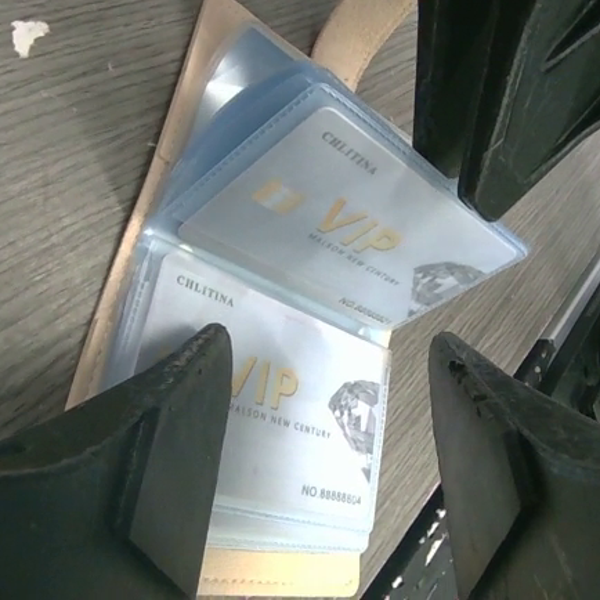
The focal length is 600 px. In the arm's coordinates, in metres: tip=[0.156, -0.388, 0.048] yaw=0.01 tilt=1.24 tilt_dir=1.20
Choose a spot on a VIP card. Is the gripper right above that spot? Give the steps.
VIP card: at (302, 441)
Going straight down, the gripper lands at: (273, 347)
Error right in the picture ≈ 0.012 m
Error up in the picture ≈ -0.026 m
Picture right, in the arm's axes = (cos(yaw), sin(yaw)) = (cos(0.01), sin(0.01)) = (1.000, 0.010)
Picture up, in the arm's axes = (-sin(yaw), cos(yaw)) = (-0.010, 1.000)
Move = error right * picture right + error up * picture up = 0.012 * (1.000, 0.010) + (-0.026) * (-0.010, 1.000) = (0.012, -0.026) m
Goal = tip + move = (0.156, -0.388) + (0.012, -0.026) = (0.168, -0.414) m
Distance to move = sqrt(0.012^2 + (-0.026)^2) = 0.029 m
Lined up (within 0.02 m)? 0.029 >= 0.02, so no
